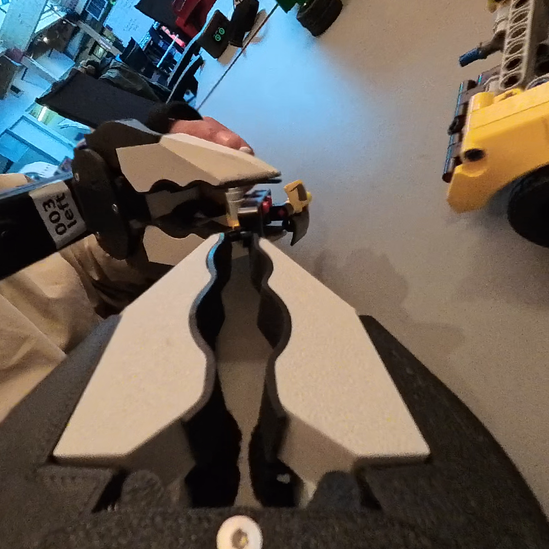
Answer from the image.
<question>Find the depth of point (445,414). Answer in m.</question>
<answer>0.073m</answer>
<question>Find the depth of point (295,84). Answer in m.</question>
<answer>0.425m</answer>
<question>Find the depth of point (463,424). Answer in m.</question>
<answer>0.071m</answer>
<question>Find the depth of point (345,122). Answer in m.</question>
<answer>0.302m</answer>
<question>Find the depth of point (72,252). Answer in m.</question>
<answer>0.405m</answer>
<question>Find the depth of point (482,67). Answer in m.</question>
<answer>0.220m</answer>
